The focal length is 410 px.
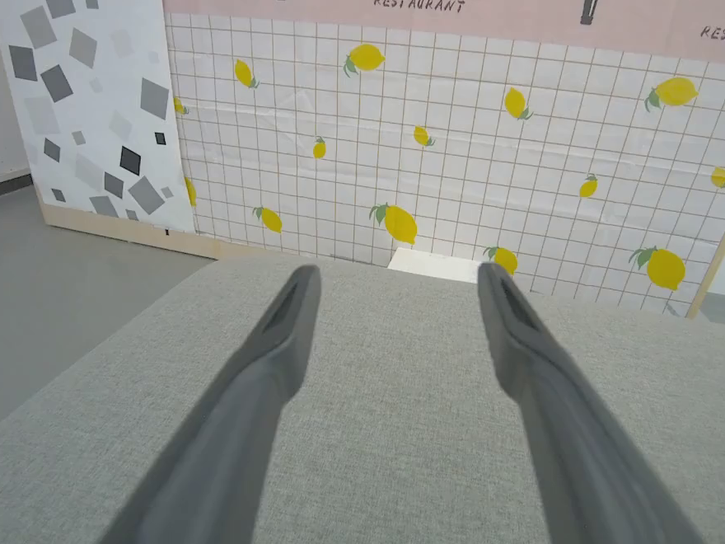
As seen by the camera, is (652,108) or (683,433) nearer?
(683,433)

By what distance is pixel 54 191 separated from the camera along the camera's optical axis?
1.24 metres

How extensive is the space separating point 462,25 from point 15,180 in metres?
1.77

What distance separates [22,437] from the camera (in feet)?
0.89

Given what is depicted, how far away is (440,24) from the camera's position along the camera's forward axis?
735 mm

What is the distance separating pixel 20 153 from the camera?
1541 mm

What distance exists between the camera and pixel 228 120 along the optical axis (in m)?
0.95

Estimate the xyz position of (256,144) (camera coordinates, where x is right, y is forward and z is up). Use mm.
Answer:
(-255, 964, 309)

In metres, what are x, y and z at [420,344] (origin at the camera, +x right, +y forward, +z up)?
(0.049, 0.338, -0.060)

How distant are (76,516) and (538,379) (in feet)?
0.86

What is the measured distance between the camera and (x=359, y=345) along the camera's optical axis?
336 mm

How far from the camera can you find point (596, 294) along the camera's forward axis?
0.90m

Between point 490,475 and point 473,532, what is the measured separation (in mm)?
36

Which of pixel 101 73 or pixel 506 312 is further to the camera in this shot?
pixel 101 73

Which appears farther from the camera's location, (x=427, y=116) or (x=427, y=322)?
(x=427, y=116)

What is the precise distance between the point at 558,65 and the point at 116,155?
1.11 meters

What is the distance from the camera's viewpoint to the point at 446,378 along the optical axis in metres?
0.30

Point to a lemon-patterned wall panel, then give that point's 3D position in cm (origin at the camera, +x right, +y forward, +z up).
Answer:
(476, 130), at (23.8, 81.1, 29.7)
